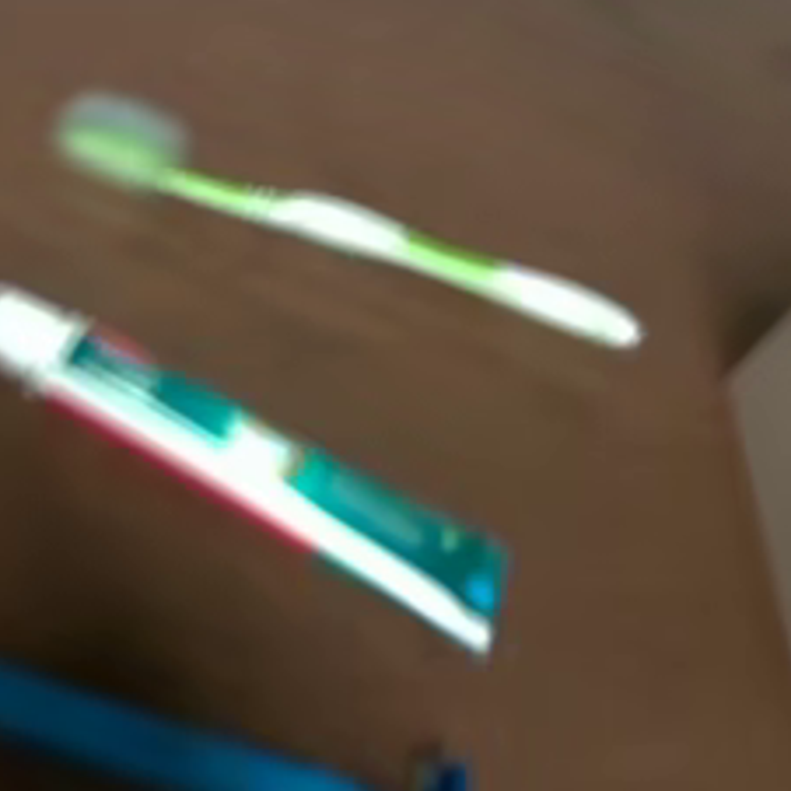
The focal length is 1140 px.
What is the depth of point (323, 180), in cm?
37.1
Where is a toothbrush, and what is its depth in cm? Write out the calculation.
Location: (120, 138)
Edges: (60, 120), (624, 309)
Apparent span = √((624 − 60)² + (309 − 120)²) = 595 px
Real span ≈ 19.0 cm
Distance = focal length × real span ÷ apparent span = 1140 × 19.0 ÷ 595 = 36.4 cm
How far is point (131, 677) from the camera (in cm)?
24.8
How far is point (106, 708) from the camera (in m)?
0.23
